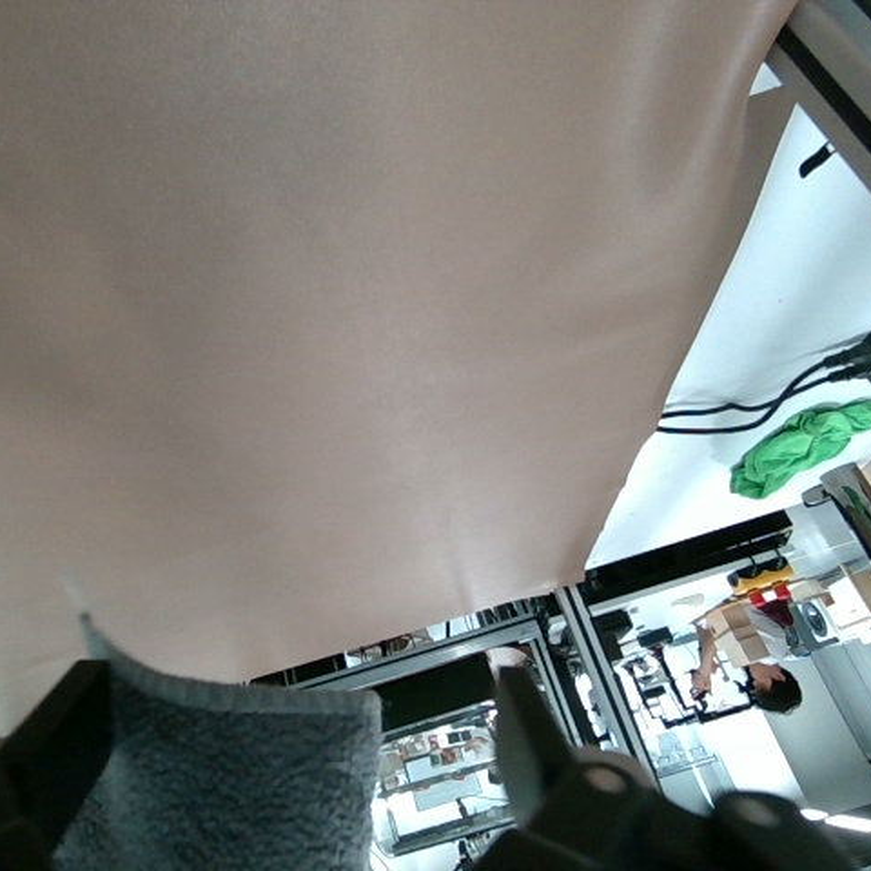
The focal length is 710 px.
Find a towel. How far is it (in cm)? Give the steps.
Pixel: (224, 775)
Endpoints: (113, 749), (375, 782)
Apparent size = √((375 - 113)² + (782 - 749)²) = 264 px
True size ≈ 5.7 cm
Depth = focal length · true size / apparent size = 710 · 5.7 / 264 = 15.3 cm
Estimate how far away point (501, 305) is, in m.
0.485
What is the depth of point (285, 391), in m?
0.511
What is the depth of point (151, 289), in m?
0.383
